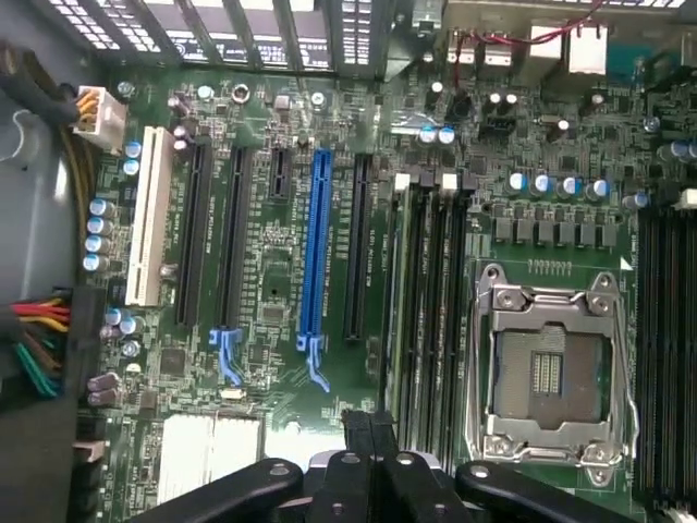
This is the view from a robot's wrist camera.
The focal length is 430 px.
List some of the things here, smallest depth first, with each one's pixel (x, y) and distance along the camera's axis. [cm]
- multicolored wire bundle: [37, 330]; 17.7 cm
- red wire: [543, 38]; 19.2 cm
- blue PCIe slot: [309, 335]; 20.0 cm
- black RAM slot: [665, 465]; 20.1 cm
- white PCI slot: [153, 194]; 20.3 cm
- white power connector: [107, 132]; 20.3 cm
- black PCIe slot: [406, 430]; 20.4 cm
- silver CPU socket: [548, 378]; 20.5 cm
- black PCIe slot: [431, 320]; 20.9 cm
- black PCIe slot: [230, 280]; 20.9 cm
- black PCIe slot: [193, 234]; 20.9 cm
- black RAM slot: [281, 159]; 21.0 cm
- black PCIe slot: [455, 293]; 21.0 cm
- black PCIe slot: [356, 275]; 21.1 cm
- green computer motherboard: [529, 189]; 21.5 cm

